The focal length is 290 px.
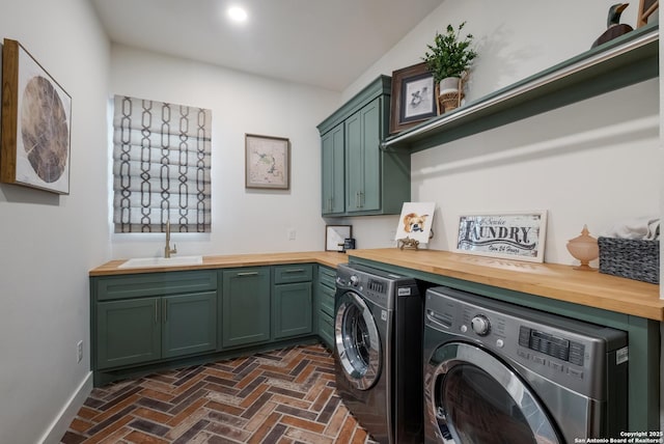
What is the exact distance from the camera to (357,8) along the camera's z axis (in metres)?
2.27

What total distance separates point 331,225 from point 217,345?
1.77 m

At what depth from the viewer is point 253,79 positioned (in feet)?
10.7

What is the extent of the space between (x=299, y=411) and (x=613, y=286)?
6.02ft

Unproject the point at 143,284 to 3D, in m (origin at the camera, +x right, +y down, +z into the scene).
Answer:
(-1.51, 0.50, 2.33)

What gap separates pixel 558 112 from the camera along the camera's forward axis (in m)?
1.53

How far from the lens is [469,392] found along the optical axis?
46.5 inches

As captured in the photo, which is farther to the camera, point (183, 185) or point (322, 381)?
point (183, 185)

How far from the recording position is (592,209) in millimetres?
1394

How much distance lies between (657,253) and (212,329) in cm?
279

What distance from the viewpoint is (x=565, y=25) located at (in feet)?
4.94

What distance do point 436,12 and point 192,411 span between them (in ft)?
11.2

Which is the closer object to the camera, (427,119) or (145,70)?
(427,119)

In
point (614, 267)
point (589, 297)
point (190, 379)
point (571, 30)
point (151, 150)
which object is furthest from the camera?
point (151, 150)

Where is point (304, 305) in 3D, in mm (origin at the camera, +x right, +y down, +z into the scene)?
(-273, 828, 2885)

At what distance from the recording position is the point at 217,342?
8.43 feet

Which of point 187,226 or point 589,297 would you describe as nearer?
point 589,297

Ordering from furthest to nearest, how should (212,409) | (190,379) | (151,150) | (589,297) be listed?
(151,150)
(190,379)
(212,409)
(589,297)

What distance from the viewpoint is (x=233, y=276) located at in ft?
8.58

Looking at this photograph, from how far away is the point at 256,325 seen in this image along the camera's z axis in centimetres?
270

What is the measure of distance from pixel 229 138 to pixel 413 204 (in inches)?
81.7

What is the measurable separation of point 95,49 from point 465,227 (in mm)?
3142

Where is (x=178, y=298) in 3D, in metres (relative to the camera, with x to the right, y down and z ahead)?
(-1.28, 0.64, 2.43)
